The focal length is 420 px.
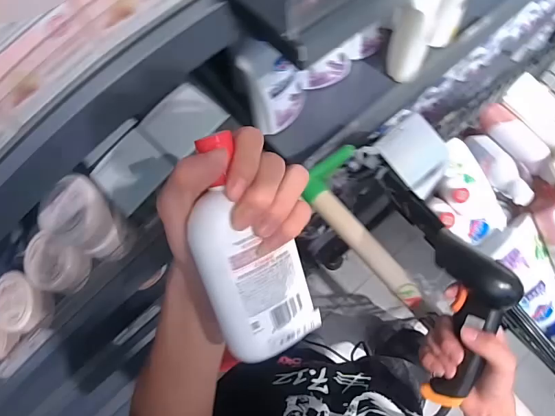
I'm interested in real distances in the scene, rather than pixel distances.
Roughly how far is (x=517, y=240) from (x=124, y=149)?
608mm

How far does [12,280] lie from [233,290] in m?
0.306

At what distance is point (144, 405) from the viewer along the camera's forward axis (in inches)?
12.73

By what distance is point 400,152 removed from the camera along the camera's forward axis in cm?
49.6

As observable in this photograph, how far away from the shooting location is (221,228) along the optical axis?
250 mm

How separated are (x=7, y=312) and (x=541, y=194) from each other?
89.0 cm

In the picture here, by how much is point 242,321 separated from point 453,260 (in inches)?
8.05

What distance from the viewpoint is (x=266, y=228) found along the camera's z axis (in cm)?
25.9

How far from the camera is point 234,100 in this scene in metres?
0.703

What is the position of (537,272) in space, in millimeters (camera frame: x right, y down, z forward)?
(445, 110, 621)

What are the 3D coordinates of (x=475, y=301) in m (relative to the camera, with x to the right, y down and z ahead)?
(0.177, 0.084, 0.343)

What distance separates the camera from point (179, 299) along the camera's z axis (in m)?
0.305

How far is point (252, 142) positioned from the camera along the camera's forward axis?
0.841 ft

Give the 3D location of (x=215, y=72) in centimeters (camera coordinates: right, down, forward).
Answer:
(-10.9, -23.3, 69.5)

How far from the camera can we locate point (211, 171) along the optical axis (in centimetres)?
23.9

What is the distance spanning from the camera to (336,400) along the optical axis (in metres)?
0.384

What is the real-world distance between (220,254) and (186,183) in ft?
0.153
